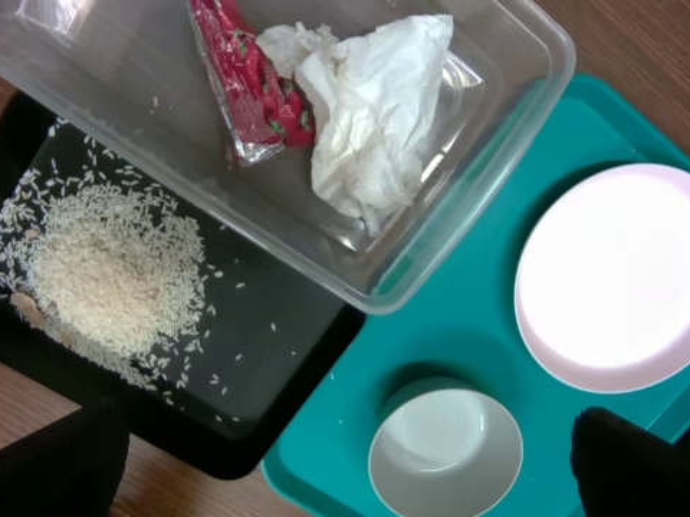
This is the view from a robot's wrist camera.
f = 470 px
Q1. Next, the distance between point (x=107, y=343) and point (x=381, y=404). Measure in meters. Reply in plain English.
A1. That's roughly 0.23 m.

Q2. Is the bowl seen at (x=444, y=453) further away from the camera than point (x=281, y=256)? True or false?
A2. true

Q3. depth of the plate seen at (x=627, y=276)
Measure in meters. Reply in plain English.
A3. It's 0.38 m away.

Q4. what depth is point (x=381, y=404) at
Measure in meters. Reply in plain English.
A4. Somewhere near 0.40 m.

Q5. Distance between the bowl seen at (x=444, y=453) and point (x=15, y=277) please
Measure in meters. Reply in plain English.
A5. Approximately 0.38 m.

